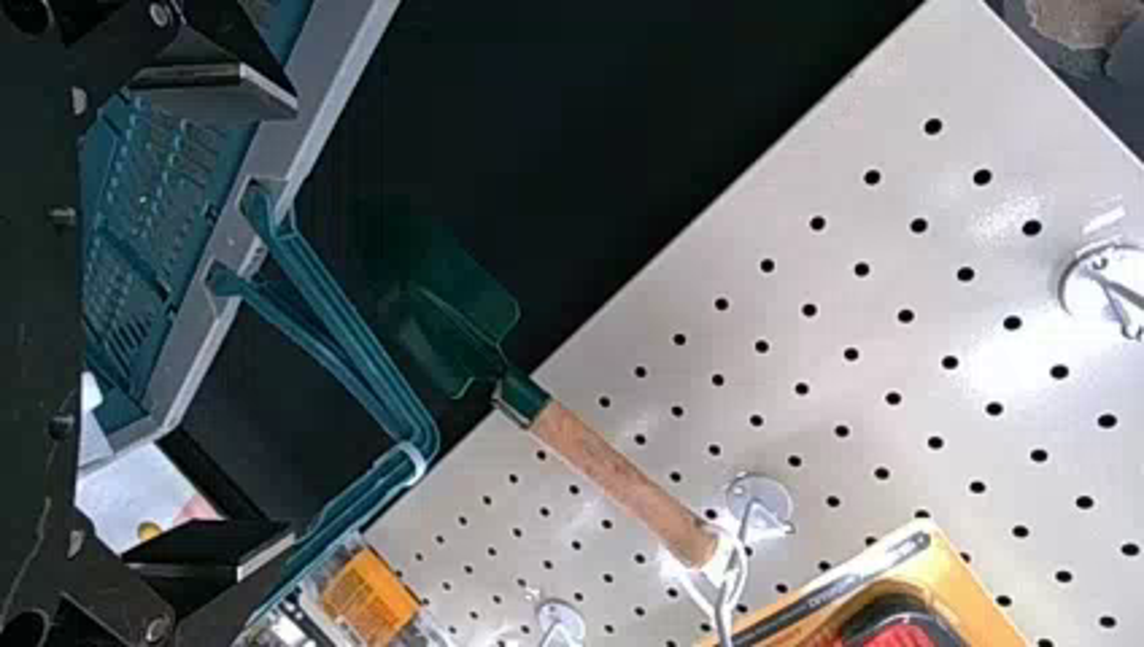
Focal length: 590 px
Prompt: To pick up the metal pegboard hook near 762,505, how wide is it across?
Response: Approximately 3.4 cm.

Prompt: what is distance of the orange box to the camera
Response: Maybe 23.4 cm.

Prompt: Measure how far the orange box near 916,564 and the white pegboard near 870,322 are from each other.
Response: Around 10.5 cm, point to point.

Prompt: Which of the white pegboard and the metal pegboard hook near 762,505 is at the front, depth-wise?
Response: Should be the white pegboard.

